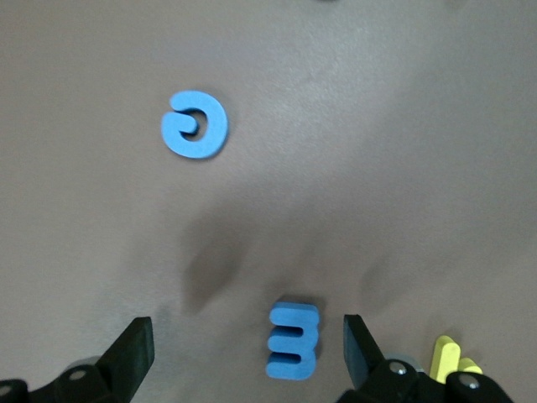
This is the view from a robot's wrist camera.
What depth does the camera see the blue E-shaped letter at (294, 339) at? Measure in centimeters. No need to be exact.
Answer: The z-distance from the camera to the blue E-shaped letter at (294, 339) is 16 cm.
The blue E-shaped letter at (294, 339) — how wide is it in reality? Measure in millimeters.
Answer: The blue E-shaped letter at (294, 339) is roughly 24 mm across.
